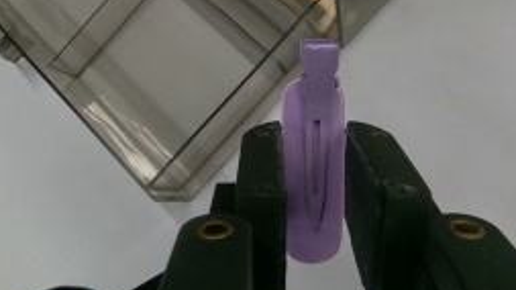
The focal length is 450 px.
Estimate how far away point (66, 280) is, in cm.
18.4
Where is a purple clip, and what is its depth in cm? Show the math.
Pixel: (313, 115)
Endpoints: (313, 39), (313, 262)
Size in the image = 262 - 39 = 223 px
Actual size ≈ 4.5 cm
Depth = focal length × actual size / size in the image = 450 × 4.5 / 223 = 9.1 cm
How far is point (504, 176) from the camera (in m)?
0.161
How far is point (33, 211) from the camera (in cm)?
19.2
